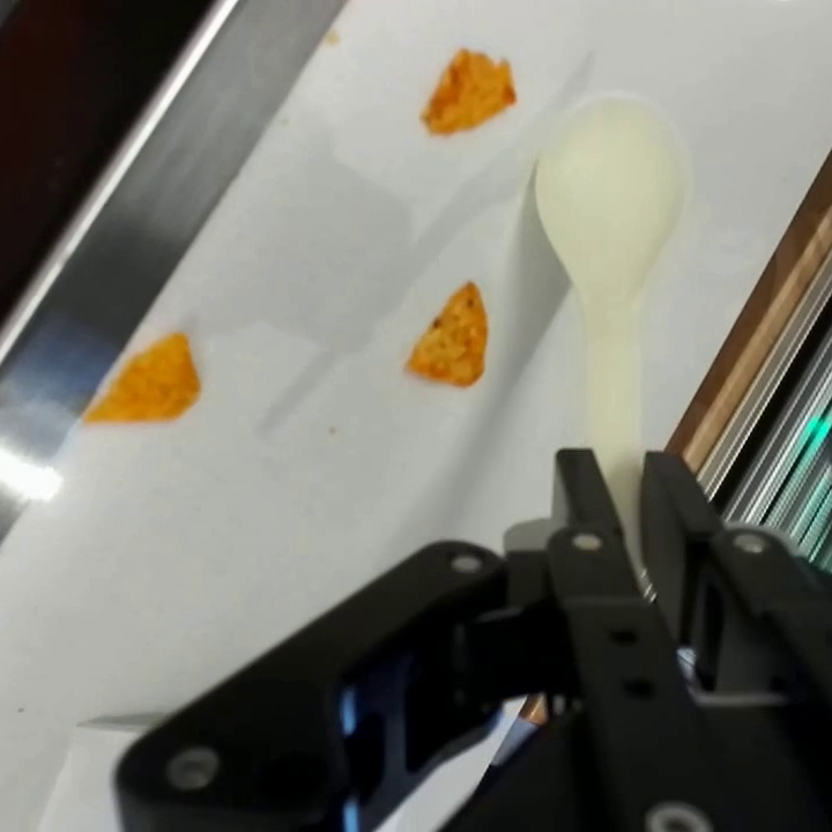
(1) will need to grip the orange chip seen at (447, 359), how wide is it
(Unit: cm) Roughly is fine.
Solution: 2 cm.
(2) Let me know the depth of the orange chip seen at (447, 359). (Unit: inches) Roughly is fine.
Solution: 8 in.
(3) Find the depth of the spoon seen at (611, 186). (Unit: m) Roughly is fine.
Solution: 0.20 m.
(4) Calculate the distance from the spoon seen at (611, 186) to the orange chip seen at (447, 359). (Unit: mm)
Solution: 56 mm.
